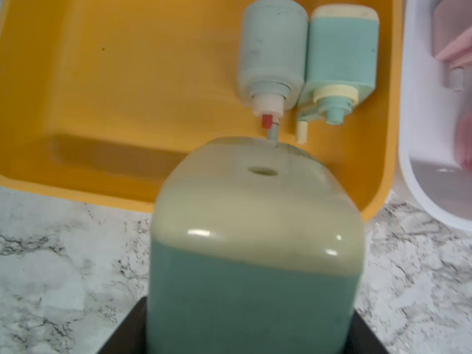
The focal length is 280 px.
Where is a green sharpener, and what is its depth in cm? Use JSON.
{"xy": [254, 240], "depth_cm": 6.1}
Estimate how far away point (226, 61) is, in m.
0.300
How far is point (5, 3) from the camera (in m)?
0.262
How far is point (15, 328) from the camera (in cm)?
28.2
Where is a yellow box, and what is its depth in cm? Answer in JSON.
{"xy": [7, 65], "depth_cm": 26.5}
